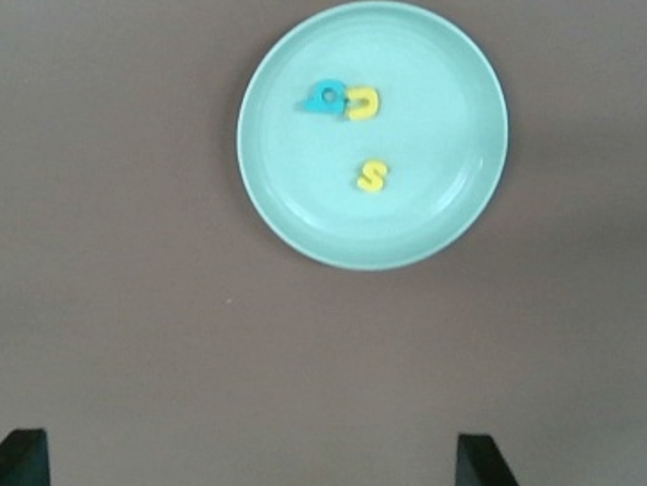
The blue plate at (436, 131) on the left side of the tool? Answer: no
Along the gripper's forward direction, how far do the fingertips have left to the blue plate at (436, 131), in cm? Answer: 36.8
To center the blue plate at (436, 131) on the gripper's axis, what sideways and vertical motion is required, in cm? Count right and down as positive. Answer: 11.4, -6.8
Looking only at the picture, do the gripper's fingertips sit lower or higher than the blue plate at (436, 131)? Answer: lower
